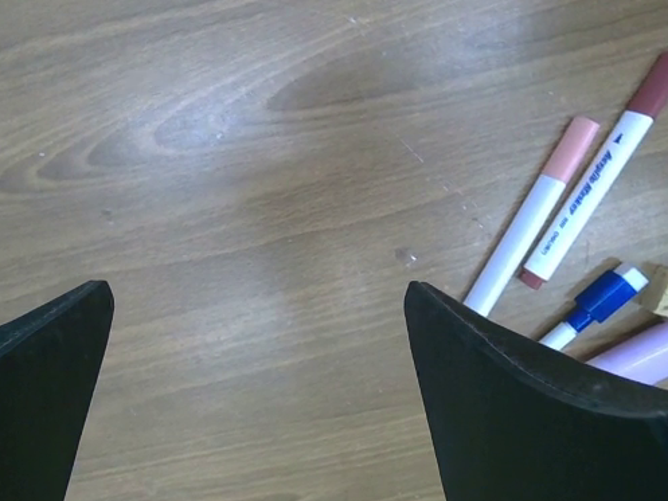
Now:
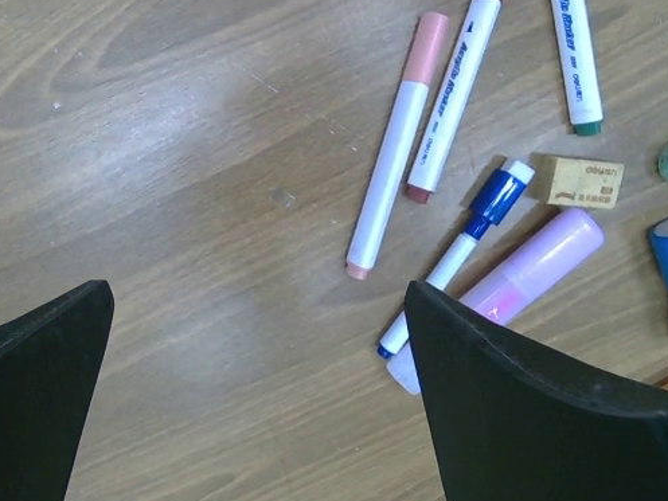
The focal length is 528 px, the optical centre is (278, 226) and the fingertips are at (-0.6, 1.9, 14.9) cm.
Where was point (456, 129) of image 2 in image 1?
[582, 228]
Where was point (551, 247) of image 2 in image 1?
[649, 353]
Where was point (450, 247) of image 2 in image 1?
[549, 333]
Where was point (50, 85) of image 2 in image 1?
[217, 115]
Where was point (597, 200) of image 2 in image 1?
out of view
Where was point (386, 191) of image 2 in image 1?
[503, 270]
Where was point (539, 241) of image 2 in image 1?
[638, 344]
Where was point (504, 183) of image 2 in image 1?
[615, 285]
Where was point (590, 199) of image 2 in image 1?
out of view
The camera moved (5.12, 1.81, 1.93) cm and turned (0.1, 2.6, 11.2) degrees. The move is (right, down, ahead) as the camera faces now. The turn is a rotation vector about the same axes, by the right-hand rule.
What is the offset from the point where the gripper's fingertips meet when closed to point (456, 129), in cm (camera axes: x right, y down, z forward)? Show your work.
Match in image 1: (582, 228)
Lens distortion: small
With the camera's turn undone = (582, 228) rotated by (-0.1, -2.6, -11.2) degrees = (546, 174)
Disparity in x = 546 - 456 = 90 px
Pixels from centre = 546 - 278 = 268 px
Depth = (focal length · move right - pixels from centre · move ahead) / disparity = (528 · 5.12 - 268 · 1.93) / 90 = (2703.36 - 517.24) / 90 = 2186.12 / 90 = 24.3 cm
Right of the camera = (x - centre x) · depth / focal length = (456 - 278) · 24.3 / 528 = 8.2 cm
Down from the camera = (y - centre y) · depth / focal length = (129 - 226) · 24.3 / 528 = -4.5 cm
From the fingertips = (right, down, depth) - fingertips = (8.2, -4.5, 24.3) - (-0.6, 1.9, 14.9) = (8.8, -6.4, 9.4) cm
Between the fingers? no
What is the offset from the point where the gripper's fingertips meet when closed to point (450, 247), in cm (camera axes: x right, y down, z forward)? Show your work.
Match in image 1: (549, 333)
Lens distortion: small
With the camera's turn undone = (549, 333) rotated by (-0.1, -2.6, -11.2) degrees = (535, 280)
Disparity in x = 535 - 450 = 85 px
Pixels from centre = 535 - 278 = 257 px
Depth = (focal length · move right - pixels from centre · move ahead) / disparity = (528 · 5.12 - 257 · 1.93) / 85 = (2703.36 - 496.01) / 85 = 2207.35 / 85 = 26.0 cm
Right of the camera = (x - centre x) · depth / focal length = (450 - 278) · 26.0 / 528 = 8.5 cm
Down from the camera = (y - centre y) · depth / focal length = (247 - 226) · 26.0 / 528 = 1.0 cm
From the fingertips = (right, down, depth) - fingertips = (8.5, 1.0, 26.0) - (-0.6, 1.9, 14.9) = (9.1, -0.9, 11.1) cm
Between the fingers? no
